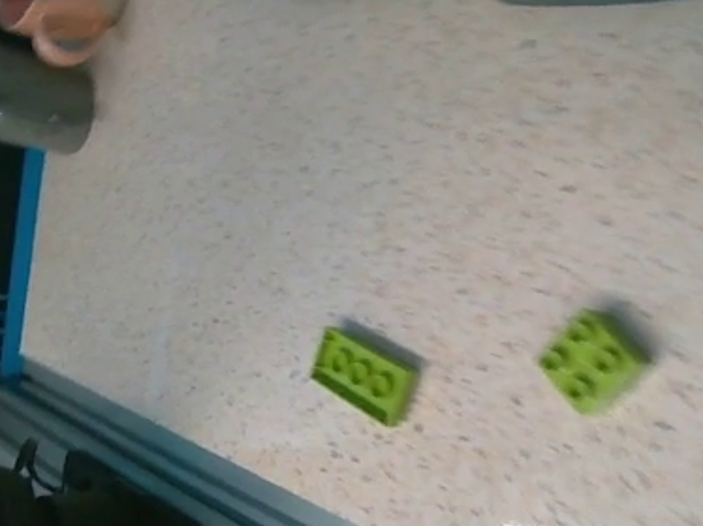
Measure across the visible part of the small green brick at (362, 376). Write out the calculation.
True size ≈ 3.1 cm
Edges: (350, 402), (375, 352)
Size in the image = sqrt((375 - 350)^2 + (402 - 352)^2) = 56 px
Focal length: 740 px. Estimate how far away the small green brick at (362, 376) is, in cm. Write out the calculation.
Distance = focal length * true size / size in the image = 740 * 3.1 / 56 = 41.0 cm
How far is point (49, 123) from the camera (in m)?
0.609
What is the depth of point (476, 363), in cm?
35.4
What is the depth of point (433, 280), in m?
0.374
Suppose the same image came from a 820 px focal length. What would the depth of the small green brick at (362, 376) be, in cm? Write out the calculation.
Distance = focal length * true size / size in the image = 820 * 3.1 / 56 = 45.4 cm
